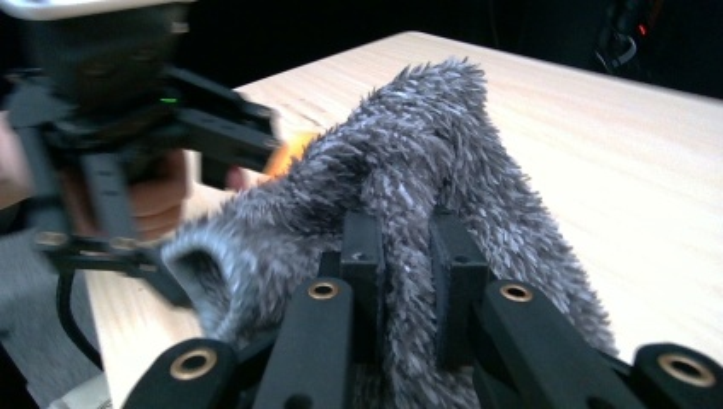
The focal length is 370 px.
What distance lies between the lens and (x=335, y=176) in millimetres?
93

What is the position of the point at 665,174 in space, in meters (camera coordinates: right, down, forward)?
(0.264, -0.026, 0.318)

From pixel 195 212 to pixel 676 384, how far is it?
34.6cm

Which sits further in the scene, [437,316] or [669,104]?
[669,104]

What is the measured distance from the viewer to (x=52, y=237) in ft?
0.427

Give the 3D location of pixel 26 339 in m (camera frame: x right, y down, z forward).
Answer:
(-0.973, 0.395, 1.073)

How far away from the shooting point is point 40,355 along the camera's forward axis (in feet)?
3.380

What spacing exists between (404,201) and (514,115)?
386 mm

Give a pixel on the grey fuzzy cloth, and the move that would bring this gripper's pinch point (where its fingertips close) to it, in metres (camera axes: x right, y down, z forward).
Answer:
(442, 144), offset (0.012, -0.022, -0.019)

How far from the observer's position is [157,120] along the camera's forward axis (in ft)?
0.582

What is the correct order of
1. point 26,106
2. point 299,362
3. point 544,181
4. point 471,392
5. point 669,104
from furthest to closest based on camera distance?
point 669,104, point 544,181, point 26,106, point 471,392, point 299,362

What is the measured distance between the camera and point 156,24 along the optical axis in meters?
0.157

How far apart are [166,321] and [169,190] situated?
0.097 meters

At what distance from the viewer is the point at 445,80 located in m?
0.099

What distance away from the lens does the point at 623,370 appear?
0.059 metres

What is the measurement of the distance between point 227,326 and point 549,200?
0.950ft

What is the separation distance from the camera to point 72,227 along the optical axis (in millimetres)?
136

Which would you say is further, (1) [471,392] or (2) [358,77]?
(2) [358,77]
